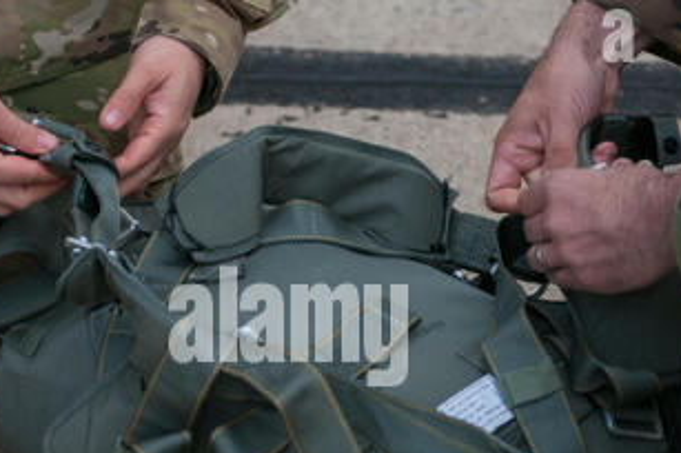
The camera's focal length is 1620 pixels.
> Say the depth of the white paper label at pixel [480, 405].
43 inches
